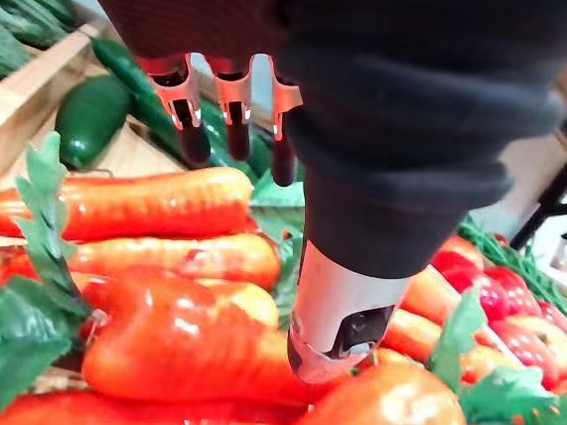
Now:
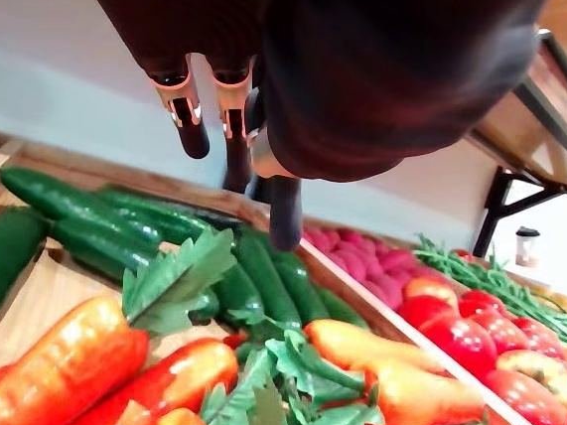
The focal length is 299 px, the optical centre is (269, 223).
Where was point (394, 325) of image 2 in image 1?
hidden
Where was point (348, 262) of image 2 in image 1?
hidden
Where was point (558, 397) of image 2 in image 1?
[554, 358]
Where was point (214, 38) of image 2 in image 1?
on the gripper
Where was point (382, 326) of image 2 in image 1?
hidden
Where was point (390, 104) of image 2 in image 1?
on the gripper
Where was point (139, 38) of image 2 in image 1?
on the gripper
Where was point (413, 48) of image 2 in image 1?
on the gripper
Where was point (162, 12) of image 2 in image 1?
on the gripper
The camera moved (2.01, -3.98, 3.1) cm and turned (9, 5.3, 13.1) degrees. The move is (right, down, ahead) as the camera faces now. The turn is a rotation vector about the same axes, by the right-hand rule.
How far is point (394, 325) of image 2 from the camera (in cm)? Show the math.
Match in image 1: hidden, so can't triangulate
Depth ≈ 27.4 cm
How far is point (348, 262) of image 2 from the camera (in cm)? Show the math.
Match in image 1: hidden, so can't triangulate
Depth ≈ 44.0 cm
